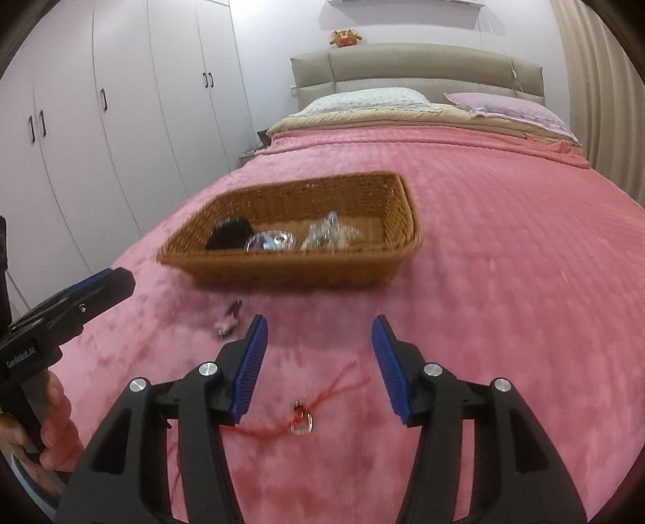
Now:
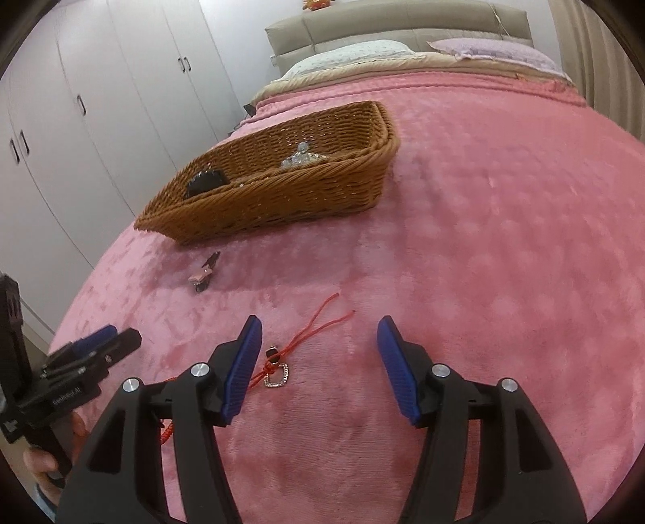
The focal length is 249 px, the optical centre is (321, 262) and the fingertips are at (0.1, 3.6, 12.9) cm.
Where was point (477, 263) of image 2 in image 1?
[471, 344]
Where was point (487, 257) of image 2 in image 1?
[480, 339]
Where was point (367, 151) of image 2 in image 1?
[395, 246]
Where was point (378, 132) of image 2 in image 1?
[404, 219]
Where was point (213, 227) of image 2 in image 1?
[237, 277]
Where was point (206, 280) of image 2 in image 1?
[231, 330]
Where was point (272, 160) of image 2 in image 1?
[294, 213]
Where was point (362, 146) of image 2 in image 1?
[383, 221]
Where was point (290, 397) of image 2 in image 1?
[314, 443]
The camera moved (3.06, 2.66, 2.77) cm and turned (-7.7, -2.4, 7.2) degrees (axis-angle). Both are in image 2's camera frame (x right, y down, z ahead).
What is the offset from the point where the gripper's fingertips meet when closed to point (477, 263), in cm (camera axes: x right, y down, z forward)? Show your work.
Match in image 1: (471, 344)
Lens distortion: too large to triangulate
Depth by eye ~ 13.7 cm
Right of the camera ~ 10.0 cm
Down from the camera ~ 0.0 cm
From the fingertips = (right, down, depth) - fingertips = (10.0, 0.0, 13.7) - (0.1, 3.6, 12.9) = (9.9, -3.6, 0.8) cm
Between the fingers? no
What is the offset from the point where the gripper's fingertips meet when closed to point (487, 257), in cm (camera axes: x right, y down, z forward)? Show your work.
Match in image 1: (480, 339)
Lens distortion: too large to triangulate
Depth by eye ~ 13.7 cm
Right of the camera ~ 10.9 cm
Down from the camera ~ -0.4 cm
From the fingertips = (right, down, depth) - fingertips = (10.9, -0.4, 13.7) - (0.1, 3.6, 12.9) = (10.8, -4.0, 0.8) cm
Between the fingers? no
